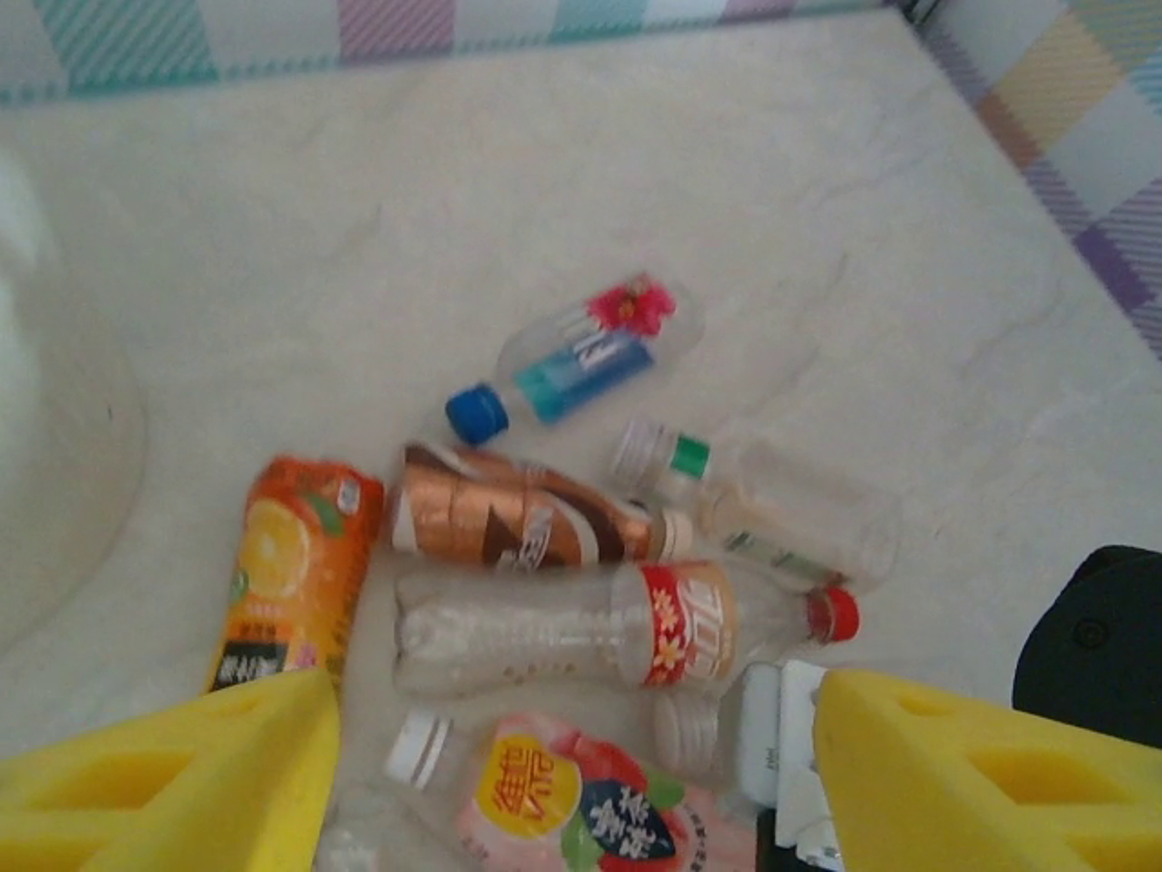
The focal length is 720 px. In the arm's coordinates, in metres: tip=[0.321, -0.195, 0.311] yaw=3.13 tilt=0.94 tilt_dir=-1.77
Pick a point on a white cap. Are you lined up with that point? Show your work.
White cap: at (425, 731)
Spot straight below the gripper: (431, 768)
Offset right in the picture ≈ -0.003 m
Offset up in the picture ≈ 0.015 m
Picture right, in the arm's axes = (cos(yaw), sin(yaw)) = (cos(3.13), sin(3.13)) = (-1.000, 0.012)
Picture up, in the arm's axes = (-sin(yaw), cos(yaw)) = (-0.012, -1.000)
Move = offset right · picture right + offset up · picture up = -0.003 · (-1.000, 0.012) + 0.015 · (-0.012, -1.000) = (0.003, -0.015) m
Goal = tip + move = (0.321, -0.195) + (0.003, -0.015) = (0.324, -0.210) m
Length of the move = √(0.003² + (-0.015)²) = 0.015 m
Lined up (within 0.02 m)? 0.015 < 0.02, so yes
